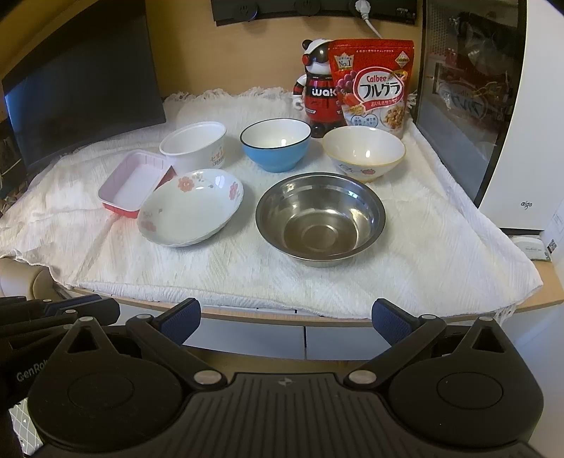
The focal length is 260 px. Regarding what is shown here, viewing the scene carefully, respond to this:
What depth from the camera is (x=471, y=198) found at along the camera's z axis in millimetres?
342

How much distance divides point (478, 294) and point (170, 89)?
85.0 centimetres

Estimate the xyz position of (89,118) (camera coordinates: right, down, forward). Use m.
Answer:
(-0.560, -0.343, 0.545)

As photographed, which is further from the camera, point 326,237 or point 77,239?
point 77,239

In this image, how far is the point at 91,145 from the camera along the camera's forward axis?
60.2 cm

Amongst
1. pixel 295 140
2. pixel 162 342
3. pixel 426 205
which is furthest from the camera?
pixel 295 140

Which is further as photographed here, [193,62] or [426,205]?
[193,62]

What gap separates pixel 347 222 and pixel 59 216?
0.670m

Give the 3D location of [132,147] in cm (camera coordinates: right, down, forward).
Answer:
(-39.9, -23.6, 57.8)

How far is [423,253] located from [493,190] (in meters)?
0.147

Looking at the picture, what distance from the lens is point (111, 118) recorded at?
55.3 centimetres

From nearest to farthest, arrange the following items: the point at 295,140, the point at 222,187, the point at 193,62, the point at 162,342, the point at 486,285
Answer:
the point at 162,342
the point at 486,285
the point at 222,187
the point at 295,140
the point at 193,62

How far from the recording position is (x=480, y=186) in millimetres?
311

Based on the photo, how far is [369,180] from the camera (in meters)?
0.443

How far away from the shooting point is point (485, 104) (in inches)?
10.79

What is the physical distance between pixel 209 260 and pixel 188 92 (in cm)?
54.1

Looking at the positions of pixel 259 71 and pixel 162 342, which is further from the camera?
pixel 259 71

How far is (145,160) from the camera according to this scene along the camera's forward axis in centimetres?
52.7

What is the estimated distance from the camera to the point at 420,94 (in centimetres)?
50.2

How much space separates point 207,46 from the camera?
0.535m

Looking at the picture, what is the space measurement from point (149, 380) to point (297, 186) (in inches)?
14.58

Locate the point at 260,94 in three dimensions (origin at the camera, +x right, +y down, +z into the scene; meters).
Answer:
(-0.064, -0.378, 0.621)

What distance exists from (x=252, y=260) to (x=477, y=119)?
415 mm
